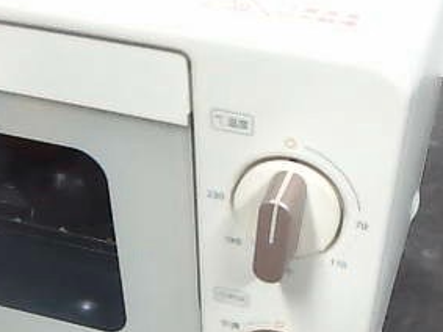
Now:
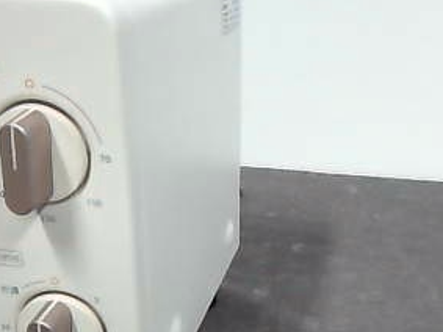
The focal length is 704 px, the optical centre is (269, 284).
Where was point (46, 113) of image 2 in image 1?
[305, 176]
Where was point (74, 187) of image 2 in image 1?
[320, 246]
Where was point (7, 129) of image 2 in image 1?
[270, 205]
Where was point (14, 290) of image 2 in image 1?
[235, 325]
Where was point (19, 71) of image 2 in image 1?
[281, 130]
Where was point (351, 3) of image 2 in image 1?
out of view
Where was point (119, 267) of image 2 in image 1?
[353, 322]
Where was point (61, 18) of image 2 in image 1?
[343, 81]
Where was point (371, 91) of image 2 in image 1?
out of view
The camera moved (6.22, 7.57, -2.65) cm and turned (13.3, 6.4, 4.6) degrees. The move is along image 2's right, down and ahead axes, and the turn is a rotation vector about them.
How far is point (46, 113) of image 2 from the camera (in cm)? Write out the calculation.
Same point in image 1: (305, 176)
Lens distortion: small
With the camera's turn undone = (305, 176) rotated by (-13.3, -6.4, -4.6) degrees = (224, 341)
Parallax in y = 341 - 113 = 228 px
Pixels from centre = 341 - 284 = 57 px
Depth = (focal length * move down - pixels from centre * move ahead) / parallax = (704 * 7.57 - 57 * (-2.65)) / 228 = (5329.28 - (-151.05)) / 228 = 5480.33 / 228 = 24.0 cm
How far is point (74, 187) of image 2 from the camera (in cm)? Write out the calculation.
Same point in image 1: (320, 246)
Lens distortion: small
With the camera's turn undone = (320, 246) rotated by (-13.3, -6.4, -4.6) degrees = (245, 410)
Parallax in y = 410 - 187 = 223 px
Pixels from centre = 410 - 284 = 126 px
Depth = (focal length * move down - pixels from centre * move ahead) / parallax = (704 * 7.57 - 126 * (-2.65)) / 223 = (5329.28 - (-333.9)) / 223 = 5663.18 / 223 = 25.4 cm
